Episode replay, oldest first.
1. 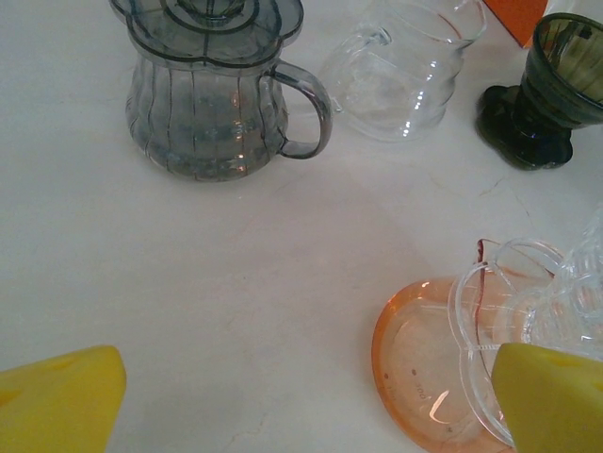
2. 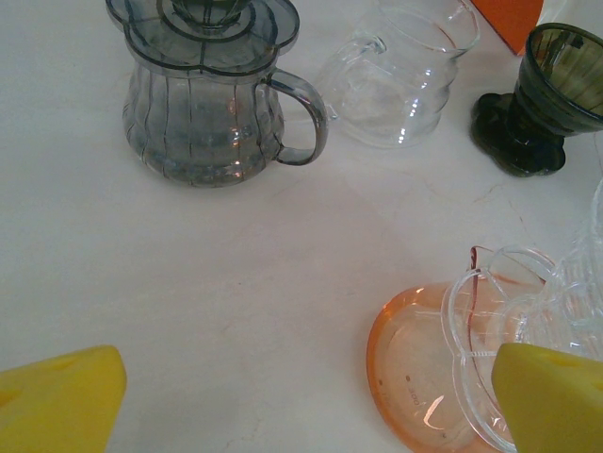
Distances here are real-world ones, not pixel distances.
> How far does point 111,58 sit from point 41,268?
About 17.4cm, straight-line.
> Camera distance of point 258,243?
That's 24.9cm.
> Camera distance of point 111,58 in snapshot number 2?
28.9cm or so.
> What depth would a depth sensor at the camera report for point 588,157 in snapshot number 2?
36.5cm.
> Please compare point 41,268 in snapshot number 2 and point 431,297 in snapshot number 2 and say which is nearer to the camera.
Point 41,268 in snapshot number 2, I think.
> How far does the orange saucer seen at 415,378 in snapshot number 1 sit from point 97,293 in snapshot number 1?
approx 19.6cm
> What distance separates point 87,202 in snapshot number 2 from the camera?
23.5cm or so.
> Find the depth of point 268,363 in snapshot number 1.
About 21.5cm.
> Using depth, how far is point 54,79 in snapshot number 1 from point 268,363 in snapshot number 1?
Roughly 25.1cm in a straight line.
